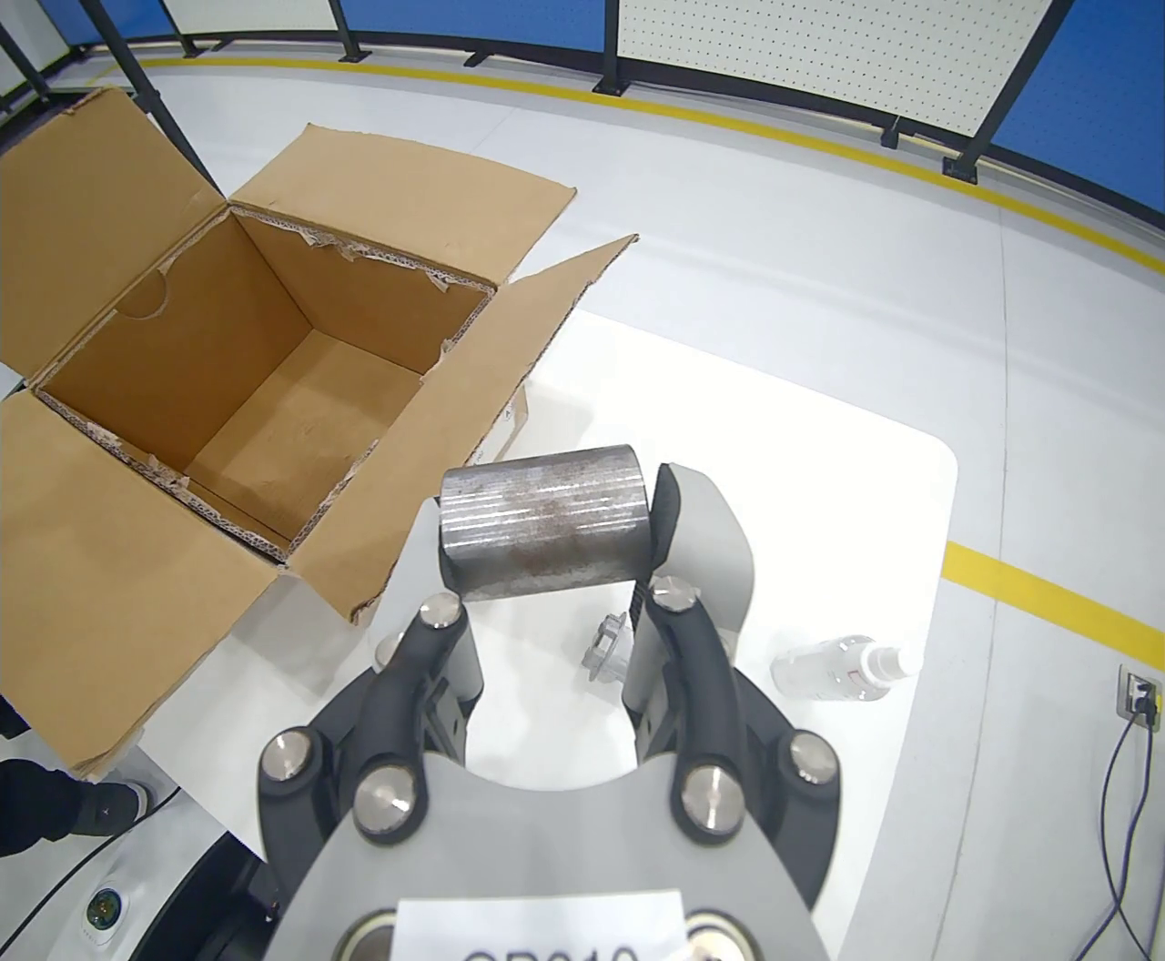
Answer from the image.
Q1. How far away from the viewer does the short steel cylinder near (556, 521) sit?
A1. Roughly 4 inches.

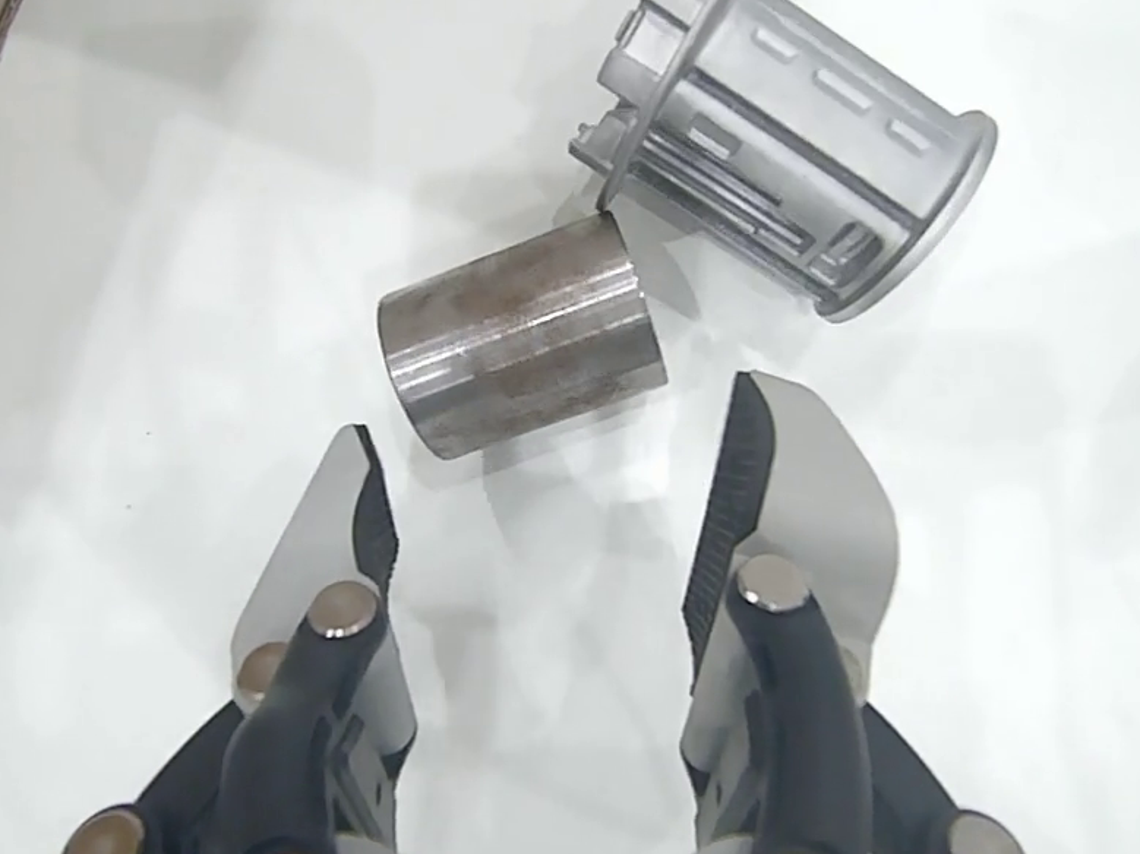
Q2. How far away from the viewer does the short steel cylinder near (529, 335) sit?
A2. Roughly 5 inches.

